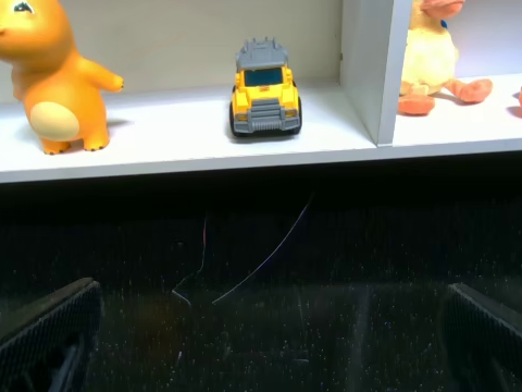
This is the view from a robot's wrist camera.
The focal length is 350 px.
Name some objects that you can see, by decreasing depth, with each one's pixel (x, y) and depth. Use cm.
yellow plush duck: [431, 57]; 31.8 cm
yellow toy truck: [265, 97]; 28.4 cm

